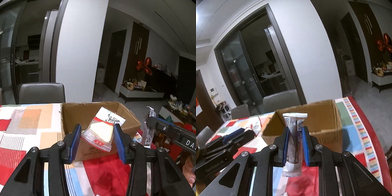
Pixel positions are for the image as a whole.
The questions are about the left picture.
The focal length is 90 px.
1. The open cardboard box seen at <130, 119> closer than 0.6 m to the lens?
yep
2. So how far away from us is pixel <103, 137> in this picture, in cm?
~11.0 cm
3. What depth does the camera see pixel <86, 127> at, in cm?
~37.9 cm
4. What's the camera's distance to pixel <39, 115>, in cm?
~43.5 cm
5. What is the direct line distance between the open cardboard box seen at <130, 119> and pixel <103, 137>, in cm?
~23.2 cm
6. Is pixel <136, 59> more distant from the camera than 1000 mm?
yep
